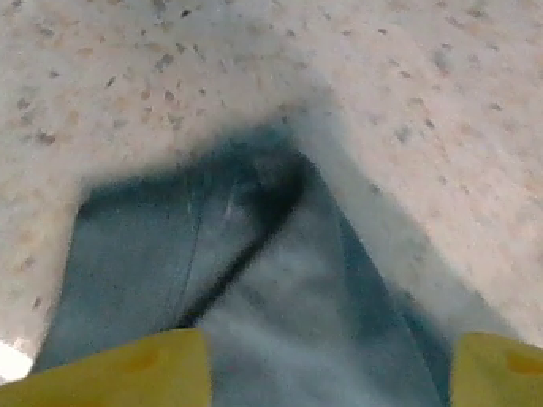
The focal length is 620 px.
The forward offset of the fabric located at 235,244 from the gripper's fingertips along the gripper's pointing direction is 46 millimetres.
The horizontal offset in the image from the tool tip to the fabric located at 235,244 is 22 millimetres left.
